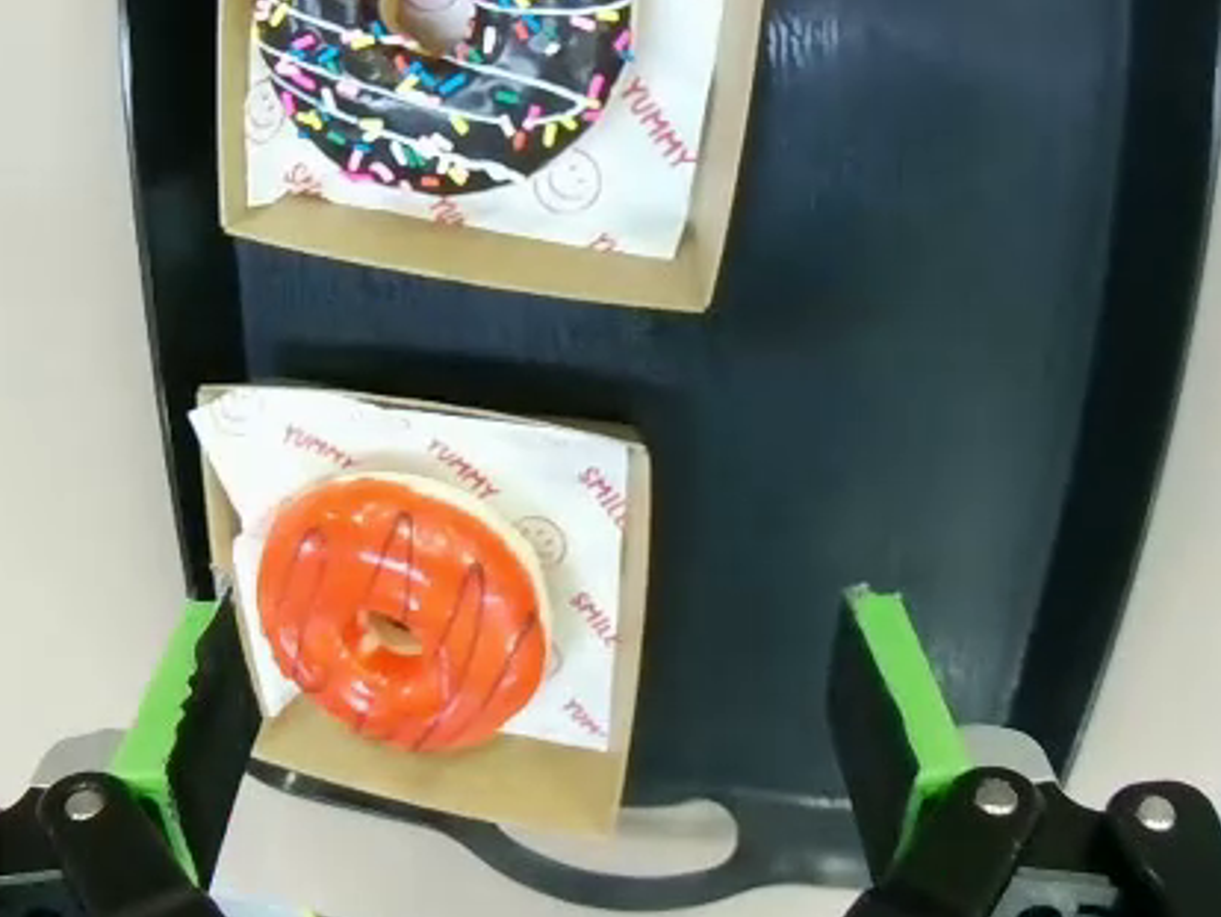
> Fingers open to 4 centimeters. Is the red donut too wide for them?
yep
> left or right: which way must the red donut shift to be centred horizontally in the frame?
right
